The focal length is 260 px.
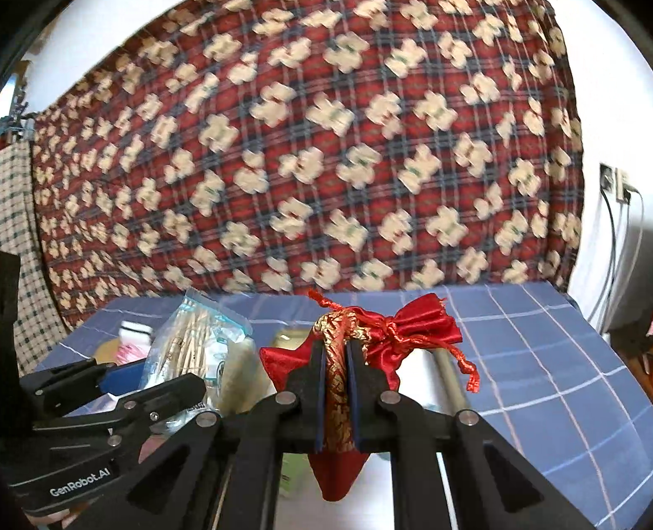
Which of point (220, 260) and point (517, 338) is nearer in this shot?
point (517, 338)

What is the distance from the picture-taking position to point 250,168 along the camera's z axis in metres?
0.410

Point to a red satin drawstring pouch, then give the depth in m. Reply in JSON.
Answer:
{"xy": [371, 340], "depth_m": 0.113}

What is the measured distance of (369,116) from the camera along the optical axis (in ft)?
1.201

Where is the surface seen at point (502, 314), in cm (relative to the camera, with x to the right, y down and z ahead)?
(29.6, 7.9, 35.4)

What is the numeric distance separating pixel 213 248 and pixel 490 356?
51.4 centimetres

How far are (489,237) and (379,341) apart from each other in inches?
16.78

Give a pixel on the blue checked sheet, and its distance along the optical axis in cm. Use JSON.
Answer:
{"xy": [538, 369], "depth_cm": 22.5}

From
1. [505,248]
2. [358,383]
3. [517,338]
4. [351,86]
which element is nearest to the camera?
[358,383]

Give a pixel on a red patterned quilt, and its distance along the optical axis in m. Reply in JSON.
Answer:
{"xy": [308, 161], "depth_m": 0.404}

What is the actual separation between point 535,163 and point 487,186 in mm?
135

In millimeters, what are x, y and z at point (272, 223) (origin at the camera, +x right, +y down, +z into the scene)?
(-98, -76, 452)

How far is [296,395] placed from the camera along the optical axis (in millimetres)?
75

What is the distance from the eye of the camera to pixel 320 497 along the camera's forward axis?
0.468 ft

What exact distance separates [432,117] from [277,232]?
34.7cm

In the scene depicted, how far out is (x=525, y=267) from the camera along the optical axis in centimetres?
42.2

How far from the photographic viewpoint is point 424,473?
1.62 inches

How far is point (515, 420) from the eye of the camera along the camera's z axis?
0.174 metres

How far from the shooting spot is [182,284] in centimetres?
53.0
